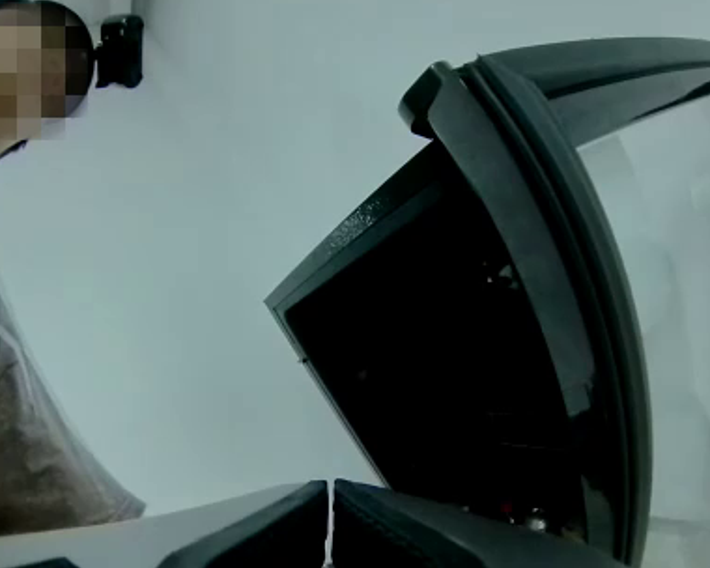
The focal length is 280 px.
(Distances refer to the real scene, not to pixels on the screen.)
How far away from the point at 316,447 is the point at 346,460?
152mm

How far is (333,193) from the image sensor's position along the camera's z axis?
819mm

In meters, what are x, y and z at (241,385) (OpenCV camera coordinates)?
(-0.392, 0.345, 0.884)

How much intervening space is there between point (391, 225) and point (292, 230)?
0.78 m

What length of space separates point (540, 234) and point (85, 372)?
1.10m

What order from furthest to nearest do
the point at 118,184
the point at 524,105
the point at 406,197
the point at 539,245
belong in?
the point at 118,184 → the point at 406,197 → the point at 539,245 → the point at 524,105

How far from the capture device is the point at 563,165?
3.22 inches

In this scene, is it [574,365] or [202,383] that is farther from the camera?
[202,383]

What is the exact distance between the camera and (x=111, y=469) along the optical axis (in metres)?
0.58

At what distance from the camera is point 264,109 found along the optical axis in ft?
2.80

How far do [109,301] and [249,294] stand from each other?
1.605ft

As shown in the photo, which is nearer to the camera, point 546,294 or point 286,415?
point 546,294

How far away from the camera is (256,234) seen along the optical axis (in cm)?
101.7

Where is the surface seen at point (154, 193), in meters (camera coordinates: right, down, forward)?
(-0.744, -0.371, 0.925)

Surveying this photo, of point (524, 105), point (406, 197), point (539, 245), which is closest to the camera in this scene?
point (524, 105)

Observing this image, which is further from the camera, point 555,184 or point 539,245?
point 539,245

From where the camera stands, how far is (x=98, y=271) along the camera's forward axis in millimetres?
752

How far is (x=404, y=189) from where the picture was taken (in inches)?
7.17

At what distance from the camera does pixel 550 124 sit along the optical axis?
8.3 cm

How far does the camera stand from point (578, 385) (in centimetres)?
12.0

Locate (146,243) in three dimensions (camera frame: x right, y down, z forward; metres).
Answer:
(-0.727, -0.168, 0.863)

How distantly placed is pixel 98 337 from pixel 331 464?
96.8 centimetres

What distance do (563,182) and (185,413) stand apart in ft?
3.37
